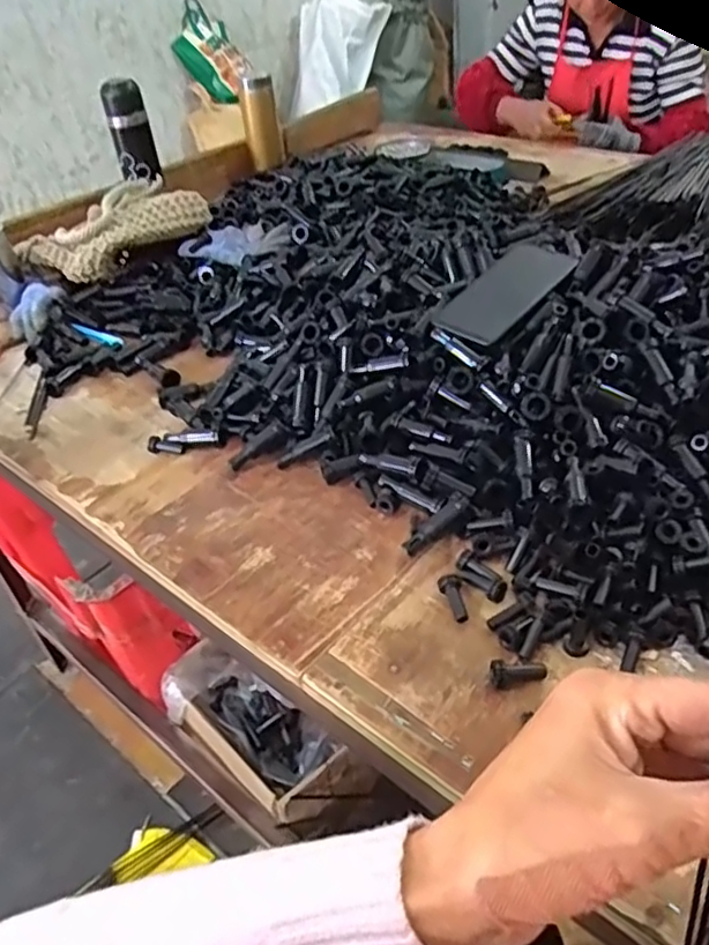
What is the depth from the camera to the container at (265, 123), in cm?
136.0
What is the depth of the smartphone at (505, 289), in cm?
72.4
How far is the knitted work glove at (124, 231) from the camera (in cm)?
105.9
